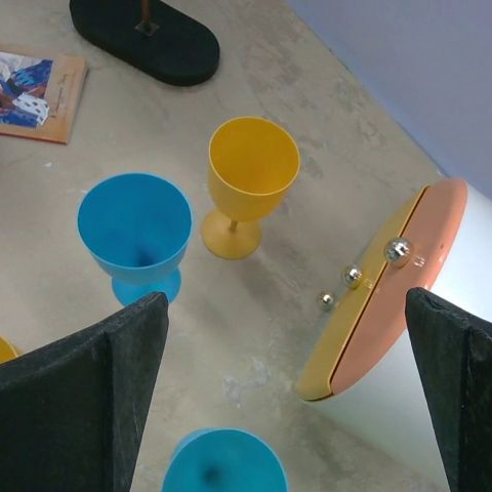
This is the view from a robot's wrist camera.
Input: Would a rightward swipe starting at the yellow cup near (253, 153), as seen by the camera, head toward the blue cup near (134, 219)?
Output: No.
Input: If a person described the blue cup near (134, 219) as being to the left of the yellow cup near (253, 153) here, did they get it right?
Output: Yes.
